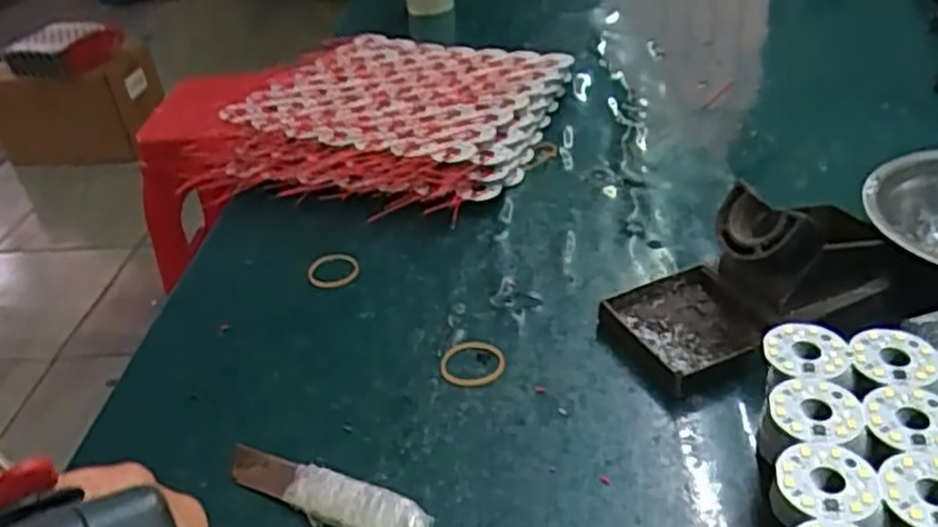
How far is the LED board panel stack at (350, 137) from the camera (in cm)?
61.2
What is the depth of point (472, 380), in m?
0.388
